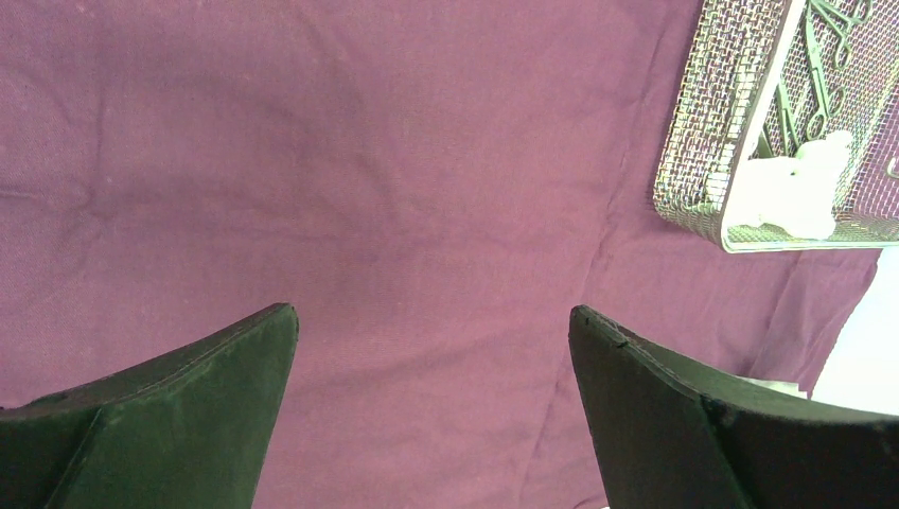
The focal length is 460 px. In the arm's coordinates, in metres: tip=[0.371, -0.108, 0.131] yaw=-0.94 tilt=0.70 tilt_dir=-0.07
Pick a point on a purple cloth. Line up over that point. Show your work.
Purple cloth: pixel (372, 161)
Where the gripper would land: (335, 222)
Gap right in the image: about 0.022 m
Gap up in the image: about 0.031 m
Image right, in the arm's axes = (cos(yaw), sin(yaw)) = (cos(-0.94), sin(-0.94)) = (0.590, -0.808)
Image up, in the arm's axes = (-sin(yaw), cos(yaw)) = (0.808, 0.590)
Move = gap right * image right + gap up * image up = 0.022 * (0.590, -0.808) + 0.031 * (0.808, 0.590) = (0.038, 0.001) m
Goal = tip + move = (0.371, -0.108) + (0.038, 0.001) = (0.409, -0.107) m
Distance to move = sqrt(0.038^2 + 0.001^2) = 0.038 m
Lined up already (within 0.02 m)? 0.038 >= 0.02, so no
